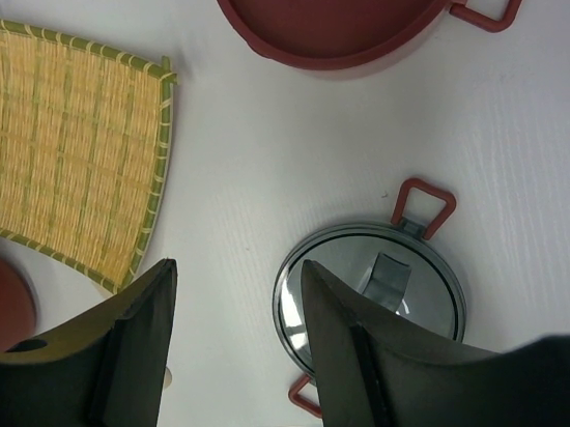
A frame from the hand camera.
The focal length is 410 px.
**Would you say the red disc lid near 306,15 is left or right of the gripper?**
right

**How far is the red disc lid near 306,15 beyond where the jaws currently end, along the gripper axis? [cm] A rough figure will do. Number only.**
15

